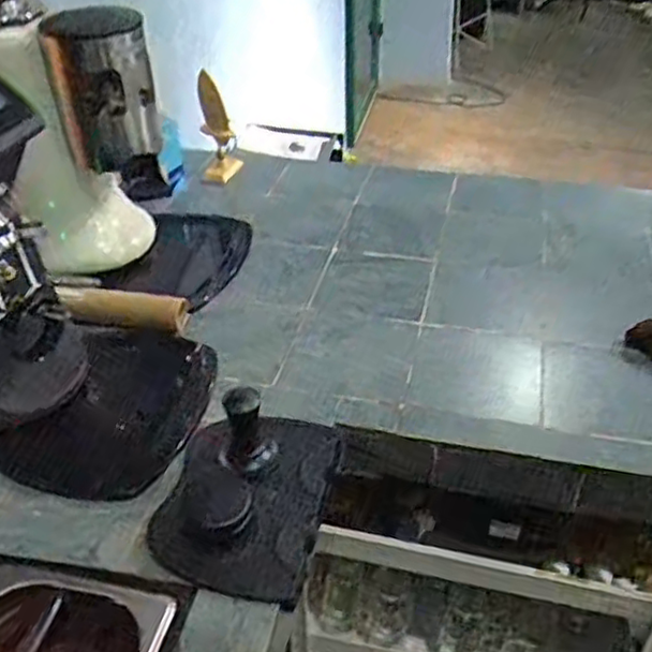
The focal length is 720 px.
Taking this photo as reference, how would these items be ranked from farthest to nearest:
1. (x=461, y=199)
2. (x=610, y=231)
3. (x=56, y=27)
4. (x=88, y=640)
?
(x=461, y=199)
(x=610, y=231)
(x=56, y=27)
(x=88, y=640)

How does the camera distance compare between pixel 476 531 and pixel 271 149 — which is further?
pixel 271 149

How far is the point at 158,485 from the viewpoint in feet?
2.303

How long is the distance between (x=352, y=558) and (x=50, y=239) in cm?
60.6

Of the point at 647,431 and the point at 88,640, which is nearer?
the point at 88,640

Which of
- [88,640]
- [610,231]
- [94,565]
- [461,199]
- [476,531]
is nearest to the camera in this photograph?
[88,640]

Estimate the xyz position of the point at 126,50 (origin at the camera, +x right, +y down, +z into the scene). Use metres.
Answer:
(-0.238, -0.328, 0.853)

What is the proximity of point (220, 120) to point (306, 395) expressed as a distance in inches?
24.09

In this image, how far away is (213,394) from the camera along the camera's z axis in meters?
0.861

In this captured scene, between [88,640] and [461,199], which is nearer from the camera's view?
[88,640]

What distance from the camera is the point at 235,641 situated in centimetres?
59.3

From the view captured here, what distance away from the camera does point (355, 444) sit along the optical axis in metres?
0.783

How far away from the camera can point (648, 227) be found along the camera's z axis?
1.068 m

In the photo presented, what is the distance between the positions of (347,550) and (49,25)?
744 millimetres

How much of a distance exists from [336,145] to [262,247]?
3.828 feet

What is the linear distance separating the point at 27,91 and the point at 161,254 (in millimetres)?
306

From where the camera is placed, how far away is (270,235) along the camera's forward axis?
3.568 ft

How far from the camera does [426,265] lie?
1.036m

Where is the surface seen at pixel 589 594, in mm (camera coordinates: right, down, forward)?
(327, 334, 898)

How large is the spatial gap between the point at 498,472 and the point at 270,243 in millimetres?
494

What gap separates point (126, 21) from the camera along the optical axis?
2.751 ft

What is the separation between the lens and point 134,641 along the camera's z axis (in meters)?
0.586

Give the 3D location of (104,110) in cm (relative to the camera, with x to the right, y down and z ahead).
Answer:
(-27.9, -27.1, 90.2)
